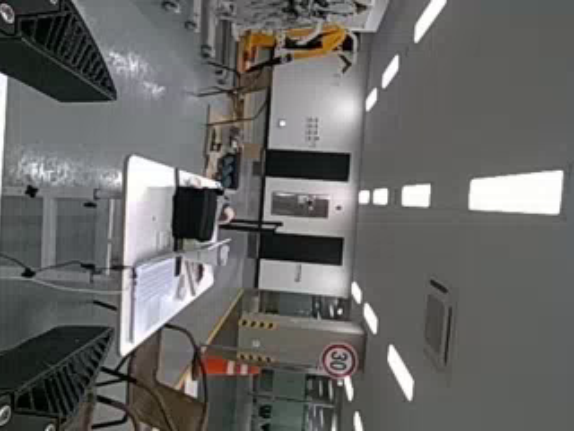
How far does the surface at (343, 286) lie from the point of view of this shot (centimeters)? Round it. 1035 centimeters
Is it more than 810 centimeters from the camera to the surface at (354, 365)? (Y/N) N
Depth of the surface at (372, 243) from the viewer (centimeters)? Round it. 831 centimeters
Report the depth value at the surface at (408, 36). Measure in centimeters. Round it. 662 centimeters
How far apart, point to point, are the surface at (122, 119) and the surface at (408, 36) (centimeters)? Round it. 568 centimeters
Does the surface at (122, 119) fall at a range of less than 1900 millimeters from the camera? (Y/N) N
